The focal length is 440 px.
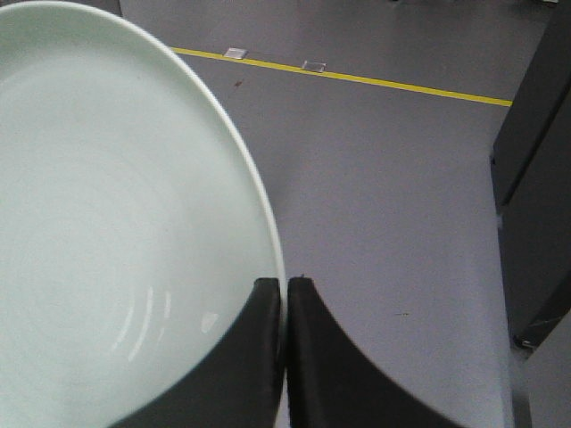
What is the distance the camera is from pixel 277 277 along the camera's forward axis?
12.6 cm

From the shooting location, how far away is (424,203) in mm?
1592

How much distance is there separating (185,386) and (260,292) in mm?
39

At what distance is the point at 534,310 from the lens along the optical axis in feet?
3.48

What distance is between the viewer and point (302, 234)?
146.4 cm

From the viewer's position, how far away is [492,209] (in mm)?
1581

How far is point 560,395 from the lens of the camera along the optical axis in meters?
0.85

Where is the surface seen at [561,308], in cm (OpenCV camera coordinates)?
(60.8, 23.5, 97.8)

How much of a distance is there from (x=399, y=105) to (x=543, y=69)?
0.76 m

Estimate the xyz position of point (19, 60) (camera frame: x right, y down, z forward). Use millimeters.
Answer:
(-95, -51, 160)

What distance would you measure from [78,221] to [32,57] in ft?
0.20

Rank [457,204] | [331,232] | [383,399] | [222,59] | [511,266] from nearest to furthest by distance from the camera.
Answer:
[383,399], [511,266], [331,232], [457,204], [222,59]

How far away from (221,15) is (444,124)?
1619mm

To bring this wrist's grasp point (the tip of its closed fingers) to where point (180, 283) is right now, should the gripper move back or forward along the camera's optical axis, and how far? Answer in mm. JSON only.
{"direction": "forward", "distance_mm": 26}

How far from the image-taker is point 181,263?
14.7 cm

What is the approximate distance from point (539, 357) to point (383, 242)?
0.56 m

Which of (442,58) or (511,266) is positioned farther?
(442,58)

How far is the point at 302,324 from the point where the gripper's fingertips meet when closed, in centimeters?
2.9

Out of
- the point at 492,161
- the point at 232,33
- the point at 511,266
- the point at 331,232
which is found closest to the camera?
the point at 511,266

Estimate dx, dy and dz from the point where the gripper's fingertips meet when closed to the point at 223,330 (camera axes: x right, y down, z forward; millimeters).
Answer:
(-19, 10, 17)

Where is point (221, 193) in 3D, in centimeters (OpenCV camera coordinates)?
(-2.0, -0.2, 14.3)

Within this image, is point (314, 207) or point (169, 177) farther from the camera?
point (314, 207)

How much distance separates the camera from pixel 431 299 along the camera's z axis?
4.245ft

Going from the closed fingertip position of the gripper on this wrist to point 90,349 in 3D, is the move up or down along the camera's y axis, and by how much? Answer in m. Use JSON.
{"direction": "down", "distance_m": 0.020}

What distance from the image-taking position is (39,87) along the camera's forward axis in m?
0.16

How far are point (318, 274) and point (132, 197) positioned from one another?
122.1 cm

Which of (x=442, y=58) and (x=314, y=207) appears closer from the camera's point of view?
(x=314, y=207)
